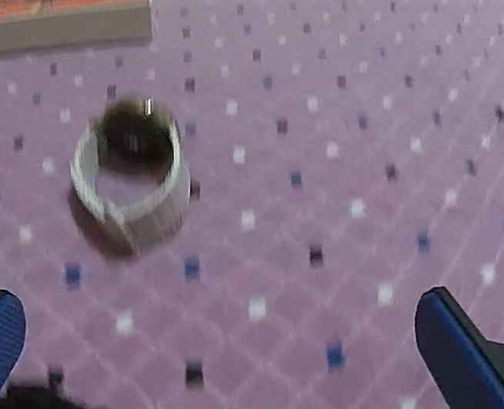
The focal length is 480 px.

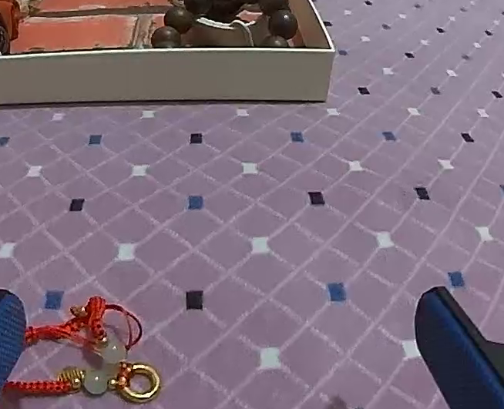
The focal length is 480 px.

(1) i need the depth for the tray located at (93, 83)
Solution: 25.4 centimetres
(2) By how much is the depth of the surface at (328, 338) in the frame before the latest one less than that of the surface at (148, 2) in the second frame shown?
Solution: 19.6 centimetres
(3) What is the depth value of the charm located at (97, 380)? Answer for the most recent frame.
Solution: 14.3 centimetres
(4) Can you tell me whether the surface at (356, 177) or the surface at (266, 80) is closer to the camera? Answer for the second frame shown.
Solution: the surface at (356, 177)
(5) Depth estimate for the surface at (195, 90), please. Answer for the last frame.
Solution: 26.4 centimetres
